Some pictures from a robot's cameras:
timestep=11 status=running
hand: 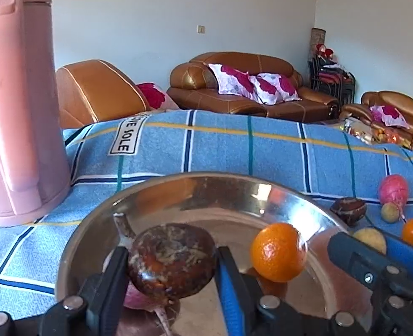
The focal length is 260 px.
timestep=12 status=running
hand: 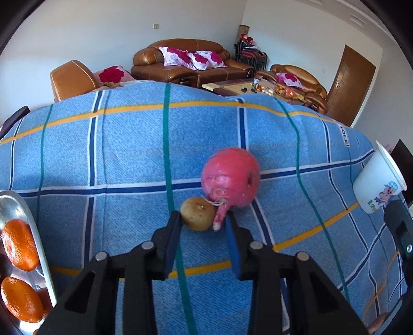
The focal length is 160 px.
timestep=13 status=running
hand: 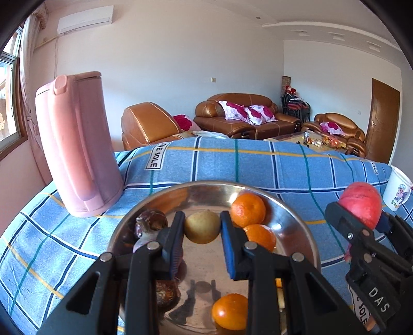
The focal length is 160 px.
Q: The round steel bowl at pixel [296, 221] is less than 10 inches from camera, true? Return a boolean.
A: True
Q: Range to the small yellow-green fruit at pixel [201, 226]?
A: About 4.0 inches.
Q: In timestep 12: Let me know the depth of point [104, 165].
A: About 5.2 inches.
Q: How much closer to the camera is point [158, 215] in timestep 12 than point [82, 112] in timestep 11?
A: 37.8 inches.
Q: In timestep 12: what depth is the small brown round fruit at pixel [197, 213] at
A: About 4.2 inches.
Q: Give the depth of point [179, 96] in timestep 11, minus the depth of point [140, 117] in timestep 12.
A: 89.9 inches.
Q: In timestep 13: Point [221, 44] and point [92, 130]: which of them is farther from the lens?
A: Point [221, 44].
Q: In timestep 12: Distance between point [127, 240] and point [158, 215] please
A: About 1.4 inches.
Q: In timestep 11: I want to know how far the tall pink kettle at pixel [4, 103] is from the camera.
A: About 4.9 inches.
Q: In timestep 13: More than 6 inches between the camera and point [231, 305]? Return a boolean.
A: False
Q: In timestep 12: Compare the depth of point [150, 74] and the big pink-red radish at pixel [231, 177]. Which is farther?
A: Point [150, 74].
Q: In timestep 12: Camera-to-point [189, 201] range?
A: About 4.5 inches.
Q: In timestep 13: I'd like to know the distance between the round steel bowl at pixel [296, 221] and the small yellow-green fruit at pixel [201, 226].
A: About 5.5 inches.
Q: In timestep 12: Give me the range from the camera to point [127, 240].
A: About 4.3 inches.
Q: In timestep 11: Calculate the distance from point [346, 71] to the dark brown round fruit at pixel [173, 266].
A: About 178.2 inches.
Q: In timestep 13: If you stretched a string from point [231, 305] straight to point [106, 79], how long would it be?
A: About 94.6 inches.
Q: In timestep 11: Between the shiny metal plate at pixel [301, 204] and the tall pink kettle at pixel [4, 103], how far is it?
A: About 10.2 inches.
